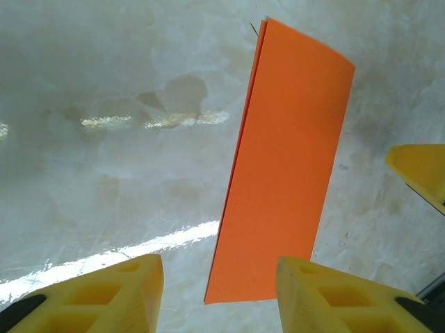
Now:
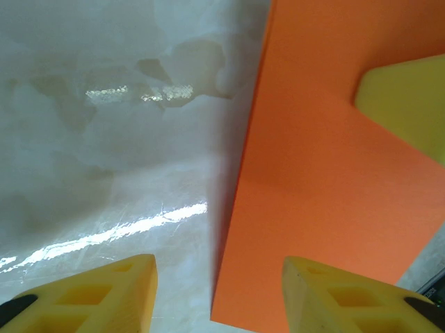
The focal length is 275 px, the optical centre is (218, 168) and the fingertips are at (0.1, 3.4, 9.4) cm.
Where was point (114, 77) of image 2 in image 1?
[121, 106]
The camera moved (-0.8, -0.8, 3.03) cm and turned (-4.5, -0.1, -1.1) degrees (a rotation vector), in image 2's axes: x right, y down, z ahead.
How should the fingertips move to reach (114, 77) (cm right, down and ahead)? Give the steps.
Same point in image 1: (121, 106)
Lens distortion: small
With the camera's turn undone = (121, 106) rotated by (4.5, 0.1, 1.1) degrees = (121, 81)
Disparity in x = 121 − 114 = 7 px, too small to triangulate
Depth ≈ 10.2 cm
Right of the camera = (x − centre x) × depth / focal length = (114 − 218) × 10.2 / 275 = -3.9 cm
Down from the camera = (y − centre y) × depth / focal length = (77 − 168) × 10.2 / 275 = -3.4 cm
From the fingertips = (right, down, depth) − fingertips = (-3.9, -3.4, 10.2) − (0.1, 3.4, 9.4) = (-4.0, -6.8, 0.8) cm
If I closed now, would that point be between the fingertips? no
